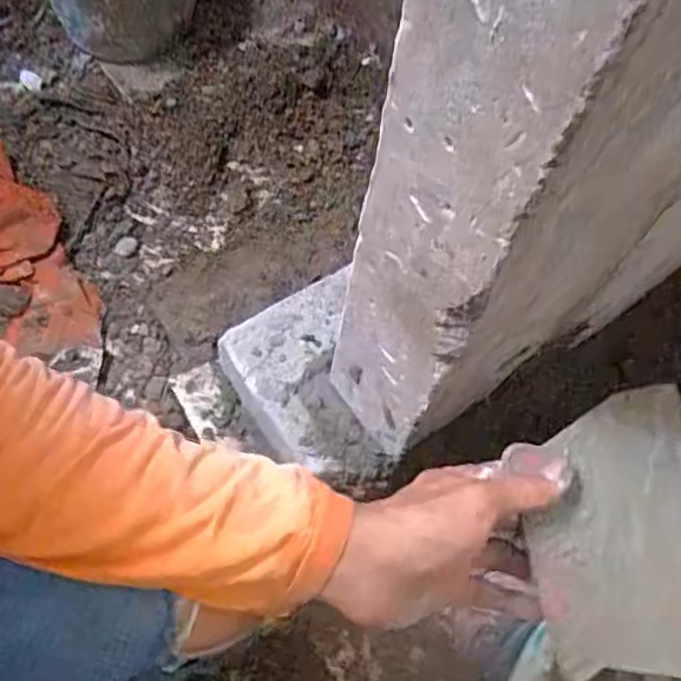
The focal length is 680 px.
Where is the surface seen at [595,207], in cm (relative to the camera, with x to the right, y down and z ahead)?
(12.5, -6.6, 34.0)

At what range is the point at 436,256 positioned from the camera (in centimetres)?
37.2

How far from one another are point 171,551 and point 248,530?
0.04 metres

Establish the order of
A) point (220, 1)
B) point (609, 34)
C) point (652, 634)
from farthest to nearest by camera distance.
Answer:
point (220, 1) > point (652, 634) > point (609, 34)

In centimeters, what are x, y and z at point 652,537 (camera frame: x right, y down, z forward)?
(19.3, 12.2, 44.3)

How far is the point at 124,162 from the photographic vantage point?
874mm

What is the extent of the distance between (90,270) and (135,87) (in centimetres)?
31.2

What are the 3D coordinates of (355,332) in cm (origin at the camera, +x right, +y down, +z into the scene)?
(1.1, -0.7, 52.4)

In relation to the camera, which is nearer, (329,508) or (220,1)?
(329,508)

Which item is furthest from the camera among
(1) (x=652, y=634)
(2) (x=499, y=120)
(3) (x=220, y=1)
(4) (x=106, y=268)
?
(3) (x=220, y=1)

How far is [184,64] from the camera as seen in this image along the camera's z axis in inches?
38.41

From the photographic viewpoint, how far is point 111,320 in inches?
30.89

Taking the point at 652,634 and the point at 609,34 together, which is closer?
the point at 609,34

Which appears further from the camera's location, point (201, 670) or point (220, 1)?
point (220, 1)

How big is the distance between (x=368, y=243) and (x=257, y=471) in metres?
0.16

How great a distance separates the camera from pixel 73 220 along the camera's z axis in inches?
32.41

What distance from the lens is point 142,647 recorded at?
39.6cm

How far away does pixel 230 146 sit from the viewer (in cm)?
91.5

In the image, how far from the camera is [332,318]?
0.70 meters

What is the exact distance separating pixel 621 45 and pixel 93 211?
0.74m

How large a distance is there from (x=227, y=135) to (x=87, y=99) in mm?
203

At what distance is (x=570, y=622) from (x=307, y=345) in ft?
1.14

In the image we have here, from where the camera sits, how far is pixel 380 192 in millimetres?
380
